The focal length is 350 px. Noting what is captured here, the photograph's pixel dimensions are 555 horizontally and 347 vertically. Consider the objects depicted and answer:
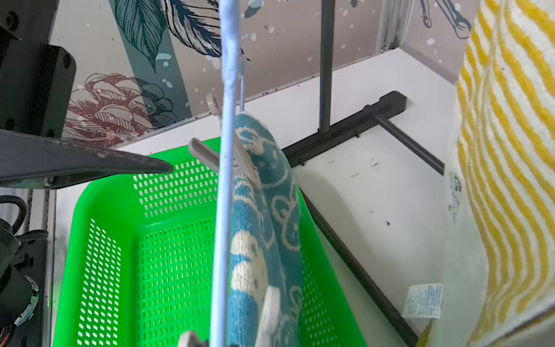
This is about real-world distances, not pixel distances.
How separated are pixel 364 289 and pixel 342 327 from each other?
0.13 metres

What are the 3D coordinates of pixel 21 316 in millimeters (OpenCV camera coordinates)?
(-318, 166, 391)

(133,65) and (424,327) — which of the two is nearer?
(424,327)

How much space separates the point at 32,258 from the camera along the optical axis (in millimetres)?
451

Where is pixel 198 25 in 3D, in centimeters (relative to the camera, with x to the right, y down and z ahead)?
(-14.7, -25.1, 61.8)

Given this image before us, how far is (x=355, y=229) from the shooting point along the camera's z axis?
19.14 inches

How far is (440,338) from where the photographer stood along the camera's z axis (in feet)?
1.07

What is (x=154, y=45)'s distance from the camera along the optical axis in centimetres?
60.2

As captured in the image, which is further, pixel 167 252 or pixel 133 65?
pixel 133 65

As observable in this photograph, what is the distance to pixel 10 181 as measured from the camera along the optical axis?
0.12 m

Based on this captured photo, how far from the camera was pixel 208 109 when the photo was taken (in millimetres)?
738

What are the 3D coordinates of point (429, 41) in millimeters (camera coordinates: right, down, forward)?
(289, -243, 748)

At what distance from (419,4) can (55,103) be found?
74.2 centimetres

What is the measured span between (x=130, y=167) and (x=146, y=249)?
0.36 m

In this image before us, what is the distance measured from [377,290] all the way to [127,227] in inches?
12.78

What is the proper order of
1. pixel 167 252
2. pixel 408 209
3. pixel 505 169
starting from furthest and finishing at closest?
pixel 408 209
pixel 167 252
pixel 505 169

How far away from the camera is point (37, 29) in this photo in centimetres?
15.2

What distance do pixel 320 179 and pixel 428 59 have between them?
382mm

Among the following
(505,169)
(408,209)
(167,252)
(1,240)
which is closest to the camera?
(505,169)

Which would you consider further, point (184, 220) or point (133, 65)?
point (133, 65)

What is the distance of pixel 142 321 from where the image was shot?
0.40 m

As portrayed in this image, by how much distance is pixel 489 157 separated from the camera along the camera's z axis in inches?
11.56

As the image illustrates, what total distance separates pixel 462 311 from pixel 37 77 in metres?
0.34
